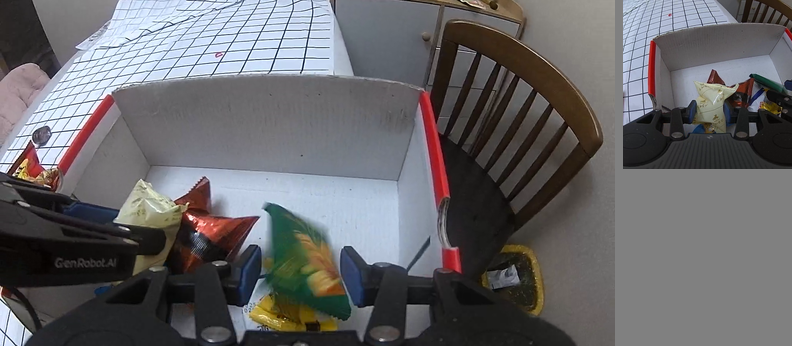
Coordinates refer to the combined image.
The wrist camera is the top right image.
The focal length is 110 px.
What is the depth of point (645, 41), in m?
0.294
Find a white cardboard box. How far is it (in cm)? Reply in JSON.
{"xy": [718, 43], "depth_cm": 20.3}
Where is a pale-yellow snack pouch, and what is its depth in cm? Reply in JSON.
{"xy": [711, 103], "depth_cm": 13.6}
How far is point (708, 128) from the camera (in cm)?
14.5
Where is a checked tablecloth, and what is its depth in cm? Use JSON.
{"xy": [652, 22], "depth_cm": 33.6}
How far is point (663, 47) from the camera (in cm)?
17.6
